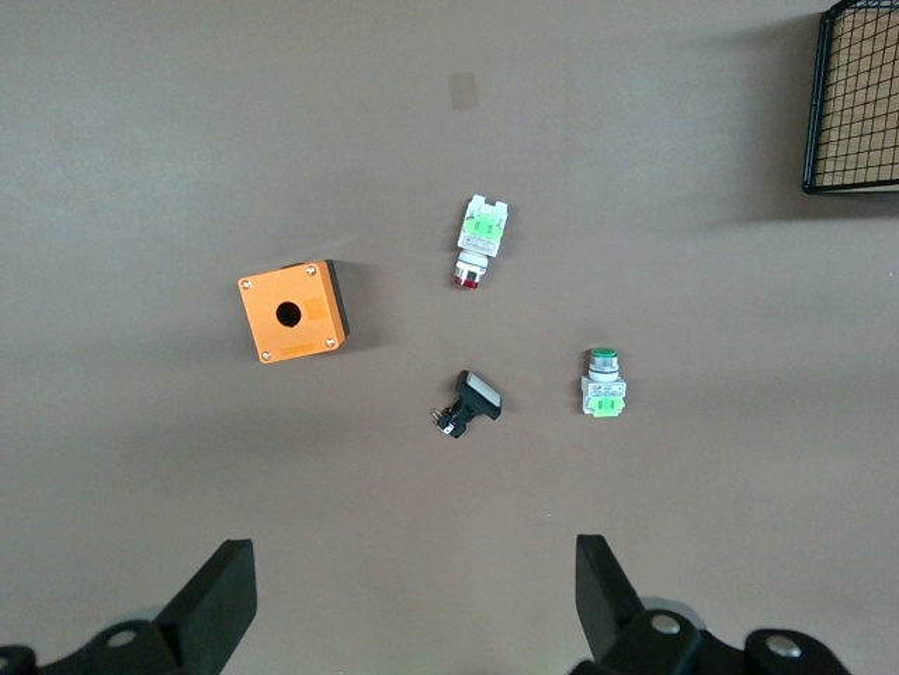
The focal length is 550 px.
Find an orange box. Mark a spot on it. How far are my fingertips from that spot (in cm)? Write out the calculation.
Where the fingertips would meet: pixel (419, 549), depth ~ 16.4 cm
Orange box: pixel (291, 303), depth ~ 47.5 cm
Ahead = object depth - fingertip depth = 47.5 - 16.4 = 31.1 cm
Right of the fingertips ~ -13.1 cm
Down from the fingertips ~ -9.8 cm
Distance = sqrt(ahead**2 + right**2 + down**2) = sqrt(31.1**2 + (-13.1)**2 + (-9.8)**2) = 35.1 cm
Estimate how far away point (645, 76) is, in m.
0.490
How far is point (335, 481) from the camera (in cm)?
57.0
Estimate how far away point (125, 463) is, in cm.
56.1
